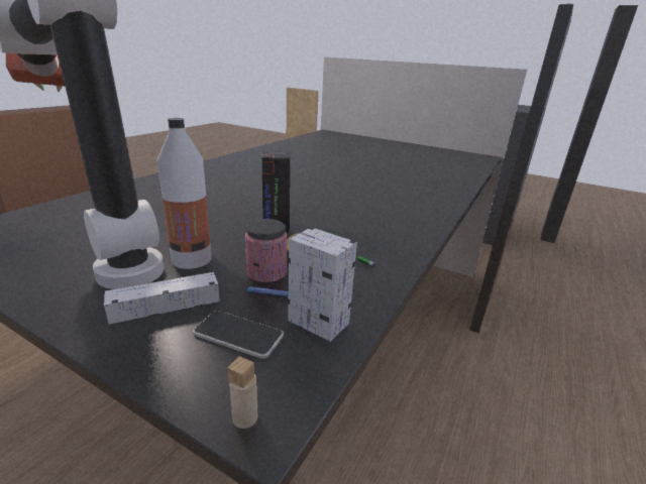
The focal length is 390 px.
Distance from camera: which is greater, the bottle at (184, 198) or the spot at (373, 90)?
[1] the bottle at (184, 198)
[2] the spot at (373, 90)
2
Camera-to-block at (240, 372) range?
[1] 0.712m
[2] 0.463m
2
which is deeper the spot at (531, 367) or the box at (276, 187)
[1] the box at (276, 187)
[2] the spot at (531, 367)
2
Between the spot at (113, 89) and the spot at (470, 131), which is at greater depth?
[1] the spot at (113, 89)
[2] the spot at (470, 131)
2
For the phone at (239, 334) and the spot at (121, 268), which is farther from the camera?
[1] the spot at (121, 268)
[2] the phone at (239, 334)
1
distance from camera to the spot at (360, 72)?
[1] 2.204m
[2] 4.723m
[3] 0.480m
[4] 1.028m
1
